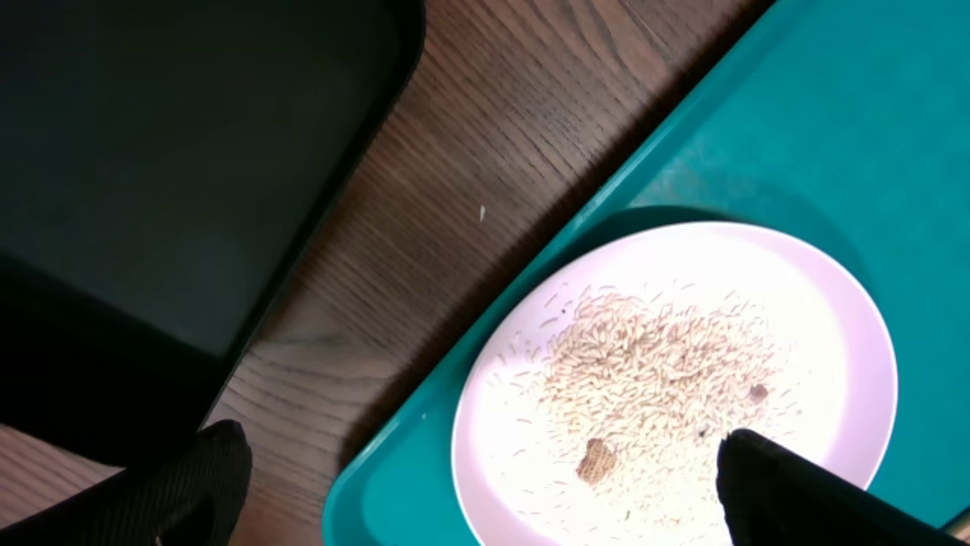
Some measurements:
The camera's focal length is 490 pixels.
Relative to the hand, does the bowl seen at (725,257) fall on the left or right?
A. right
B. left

A

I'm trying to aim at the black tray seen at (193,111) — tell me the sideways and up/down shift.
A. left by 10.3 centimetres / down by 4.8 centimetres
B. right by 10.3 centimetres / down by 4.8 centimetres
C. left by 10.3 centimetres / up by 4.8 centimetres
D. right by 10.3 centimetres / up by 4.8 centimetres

C

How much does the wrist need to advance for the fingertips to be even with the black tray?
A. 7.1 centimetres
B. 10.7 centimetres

B

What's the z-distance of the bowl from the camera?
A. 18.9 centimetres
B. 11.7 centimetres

A

